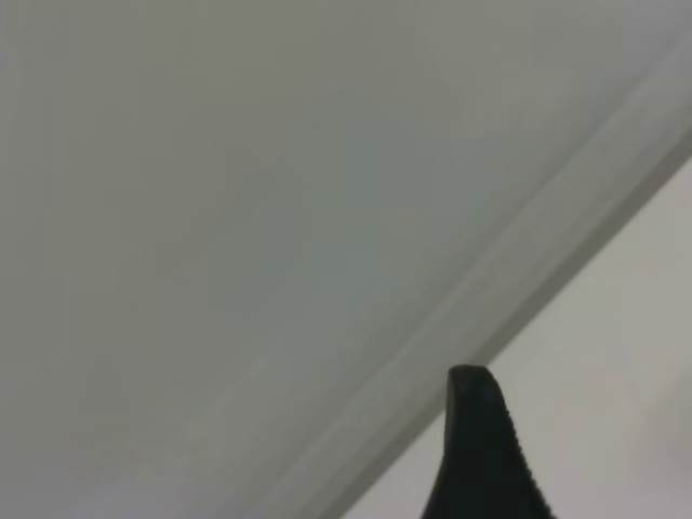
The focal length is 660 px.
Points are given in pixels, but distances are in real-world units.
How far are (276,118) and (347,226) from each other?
0.370 ft

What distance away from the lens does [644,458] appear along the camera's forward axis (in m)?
0.51

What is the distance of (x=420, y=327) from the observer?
628 millimetres

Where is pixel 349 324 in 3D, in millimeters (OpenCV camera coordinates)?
(-3, 51, 583)

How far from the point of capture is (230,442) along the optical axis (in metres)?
0.59

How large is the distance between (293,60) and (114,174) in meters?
0.14

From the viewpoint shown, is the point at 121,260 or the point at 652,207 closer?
the point at 121,260

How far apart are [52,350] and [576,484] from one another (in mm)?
401

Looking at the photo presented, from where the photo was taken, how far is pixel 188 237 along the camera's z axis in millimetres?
462

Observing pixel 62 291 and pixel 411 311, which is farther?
pixel 411 311

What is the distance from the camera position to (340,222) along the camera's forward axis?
51.7 centimetres

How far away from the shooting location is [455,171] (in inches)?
21.66

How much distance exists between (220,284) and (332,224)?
98mm

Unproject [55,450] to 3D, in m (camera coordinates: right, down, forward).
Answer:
(-0.222, 0.137, 0.499)

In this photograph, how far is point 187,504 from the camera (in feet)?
1.99

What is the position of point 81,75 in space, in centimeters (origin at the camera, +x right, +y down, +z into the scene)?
(-15.4, -10.9, 37.9)

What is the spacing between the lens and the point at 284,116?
44.8 centimetres

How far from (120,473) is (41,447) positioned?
0.255ft

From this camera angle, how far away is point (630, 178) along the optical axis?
63.4 cm

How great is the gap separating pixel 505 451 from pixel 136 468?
522mm

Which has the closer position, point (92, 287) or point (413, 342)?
point (92, 287)
